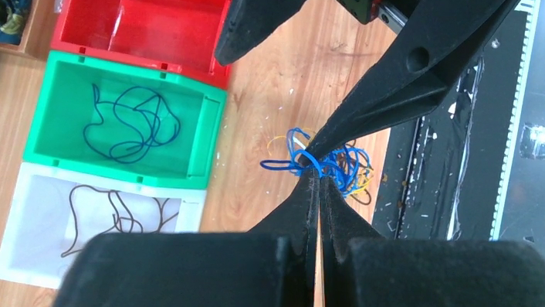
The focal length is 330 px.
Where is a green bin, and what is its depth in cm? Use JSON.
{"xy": [127, 118], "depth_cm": 42.4}
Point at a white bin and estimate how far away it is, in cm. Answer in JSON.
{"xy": [41, 228], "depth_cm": 37.2}
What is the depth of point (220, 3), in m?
0.421
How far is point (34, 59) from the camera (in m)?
0.405
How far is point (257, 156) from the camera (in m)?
0.431
